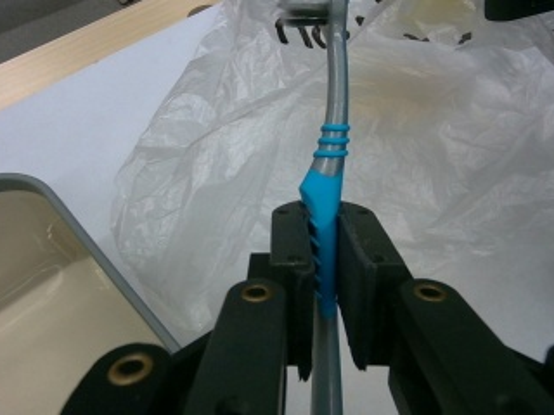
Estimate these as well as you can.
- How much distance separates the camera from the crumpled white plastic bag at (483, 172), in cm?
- That's 31.4cm.
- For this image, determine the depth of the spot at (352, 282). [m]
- It's roughly 0.081m from the lens.
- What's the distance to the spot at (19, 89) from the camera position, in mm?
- That's 405mm.
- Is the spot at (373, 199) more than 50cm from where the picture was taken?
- Nope
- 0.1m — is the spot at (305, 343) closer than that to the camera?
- Yep
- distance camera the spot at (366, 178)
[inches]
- Close to 12.3in.
